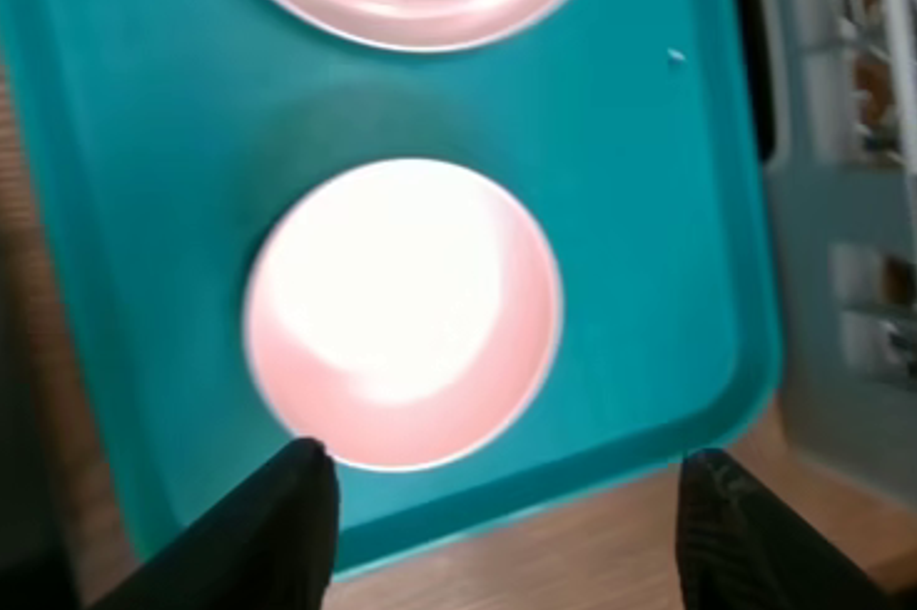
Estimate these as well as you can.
In this image, how far are the gripper's fingertips from the small pink bowl at [404, 290] in cm?
25.8

